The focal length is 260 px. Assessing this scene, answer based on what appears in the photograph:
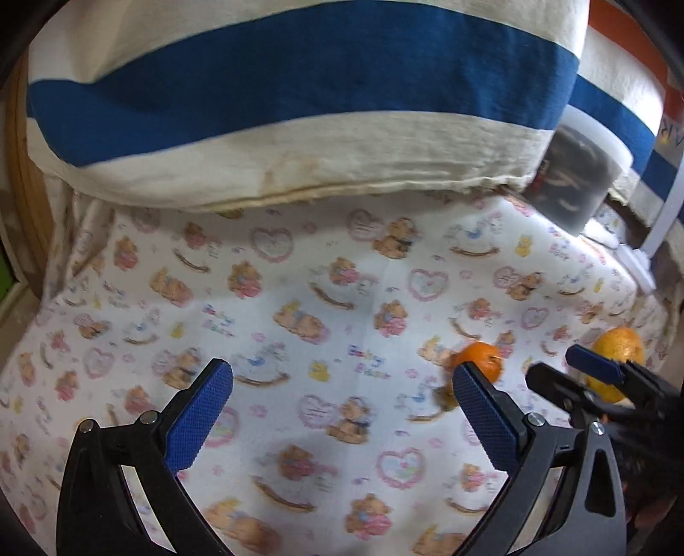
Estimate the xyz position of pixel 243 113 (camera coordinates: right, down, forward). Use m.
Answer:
(-0.047, -0.083, 0.101)

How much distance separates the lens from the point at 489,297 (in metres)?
0.212

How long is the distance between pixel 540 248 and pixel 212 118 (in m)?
0.246

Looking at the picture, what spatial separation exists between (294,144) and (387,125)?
0.151 feet

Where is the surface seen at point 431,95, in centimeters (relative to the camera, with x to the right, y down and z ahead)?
(4.5, -9.3, 9.9)

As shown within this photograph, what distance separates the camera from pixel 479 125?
105 mm

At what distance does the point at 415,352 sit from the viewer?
224 millimetres

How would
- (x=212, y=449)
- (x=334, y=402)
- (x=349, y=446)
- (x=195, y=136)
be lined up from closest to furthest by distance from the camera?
(x=195, y=136)
(x=212, y=449)
(x=349, y=446)
(x=334, y=402)

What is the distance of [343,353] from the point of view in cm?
21.2

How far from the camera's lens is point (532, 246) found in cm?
17.2

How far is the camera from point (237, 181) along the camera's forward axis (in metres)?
0.118

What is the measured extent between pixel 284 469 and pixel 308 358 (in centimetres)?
9.0

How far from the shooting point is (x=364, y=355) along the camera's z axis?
214mm

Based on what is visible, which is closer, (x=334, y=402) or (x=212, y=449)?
(x=212, y=449)

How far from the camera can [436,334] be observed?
23.2 cm

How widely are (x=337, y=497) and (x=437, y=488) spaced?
0.236 ft

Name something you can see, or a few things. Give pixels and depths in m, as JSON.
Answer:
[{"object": "striped hanging cloth", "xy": [299, 86], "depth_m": 0.096}, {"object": "bear-print cloth", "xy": [299, 299], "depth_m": 0.222}]

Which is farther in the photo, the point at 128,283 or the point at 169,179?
the point at 128,283
